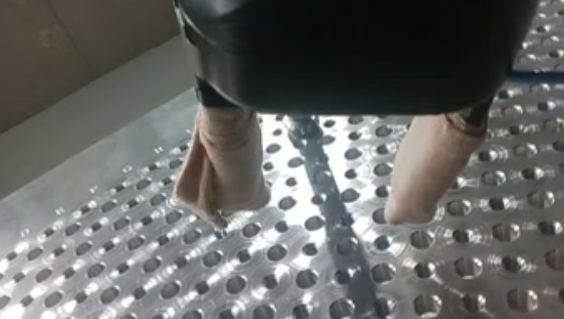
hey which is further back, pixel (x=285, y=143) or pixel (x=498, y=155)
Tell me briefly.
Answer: It's pixel (x=285, y=143).
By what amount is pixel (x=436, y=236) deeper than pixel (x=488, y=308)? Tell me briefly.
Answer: Close to 2.8 centimetres.
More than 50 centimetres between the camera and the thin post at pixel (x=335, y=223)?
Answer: No
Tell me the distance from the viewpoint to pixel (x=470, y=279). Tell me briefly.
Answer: That's 16.2 centimetres.
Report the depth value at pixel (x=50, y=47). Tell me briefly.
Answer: It's about 223.5 centimetres away.
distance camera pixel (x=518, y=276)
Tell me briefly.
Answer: Pixel (x=518, y=276) sits about 15.8 centimetres away.
